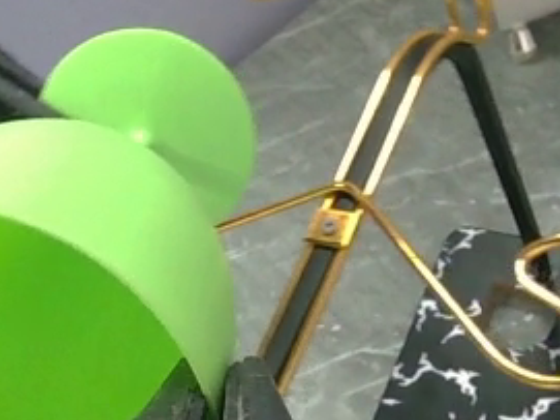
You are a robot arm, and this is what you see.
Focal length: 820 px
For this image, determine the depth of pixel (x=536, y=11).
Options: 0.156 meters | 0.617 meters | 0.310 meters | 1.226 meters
0.617 meters
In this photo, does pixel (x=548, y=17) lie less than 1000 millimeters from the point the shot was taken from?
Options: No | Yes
Yes
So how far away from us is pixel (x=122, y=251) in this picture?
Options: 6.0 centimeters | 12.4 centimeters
12.4 centimeters
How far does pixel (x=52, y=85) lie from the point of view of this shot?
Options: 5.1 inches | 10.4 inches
10.4 inches
